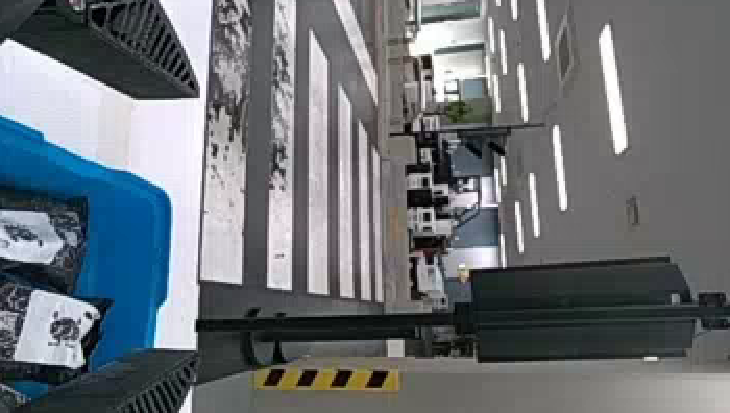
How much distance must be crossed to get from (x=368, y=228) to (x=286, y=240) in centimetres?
282.5

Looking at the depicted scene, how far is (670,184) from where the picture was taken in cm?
338.6

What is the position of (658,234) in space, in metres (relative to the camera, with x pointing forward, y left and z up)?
(3.612, -2.351, -0.228)

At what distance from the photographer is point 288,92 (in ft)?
10.783

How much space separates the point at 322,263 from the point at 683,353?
271.2 centimetres

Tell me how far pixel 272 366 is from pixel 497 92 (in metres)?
8.162

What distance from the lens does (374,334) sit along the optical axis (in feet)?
7.788

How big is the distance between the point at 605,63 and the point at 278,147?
137.40 inches

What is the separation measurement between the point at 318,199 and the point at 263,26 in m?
1.431

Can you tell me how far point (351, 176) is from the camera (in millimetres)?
5094

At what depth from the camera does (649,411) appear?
202.0 cm

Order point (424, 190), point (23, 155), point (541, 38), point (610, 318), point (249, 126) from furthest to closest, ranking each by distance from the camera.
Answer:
point (424, 190) > point (541, 38) > point (249, 126) > point (610, 318) > point (23, 155)

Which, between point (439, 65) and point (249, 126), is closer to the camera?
point (249, 126)

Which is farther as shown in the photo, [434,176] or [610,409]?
[434,176]

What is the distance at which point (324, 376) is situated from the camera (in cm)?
233.6

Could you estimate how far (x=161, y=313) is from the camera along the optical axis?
0.572m

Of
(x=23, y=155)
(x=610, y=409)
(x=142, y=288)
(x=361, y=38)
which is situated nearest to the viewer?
(x=23, y=155)

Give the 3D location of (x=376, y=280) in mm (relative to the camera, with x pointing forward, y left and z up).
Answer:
(6151, -153, -1013)

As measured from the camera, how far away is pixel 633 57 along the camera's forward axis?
4003 mm

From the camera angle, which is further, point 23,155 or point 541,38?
point 541,38

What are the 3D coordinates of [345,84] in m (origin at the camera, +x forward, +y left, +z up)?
(5.065, 0.223, 1.350)

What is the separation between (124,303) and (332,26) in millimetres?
4633

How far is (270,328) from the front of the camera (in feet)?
5.567
